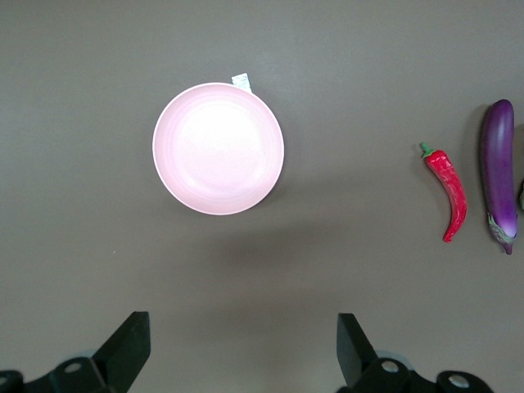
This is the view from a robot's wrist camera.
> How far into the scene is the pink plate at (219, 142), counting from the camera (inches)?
19.4 inches.
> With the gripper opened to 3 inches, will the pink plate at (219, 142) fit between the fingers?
No.
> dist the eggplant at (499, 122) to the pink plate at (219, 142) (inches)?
16.6 inches.
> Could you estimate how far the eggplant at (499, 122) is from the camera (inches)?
18.3 inches.
